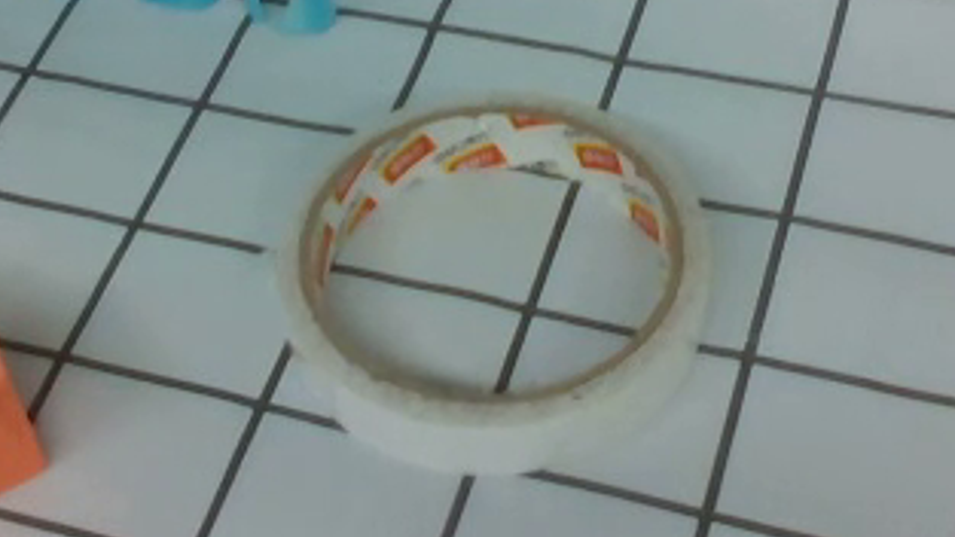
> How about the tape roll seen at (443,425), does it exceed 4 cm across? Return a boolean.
True
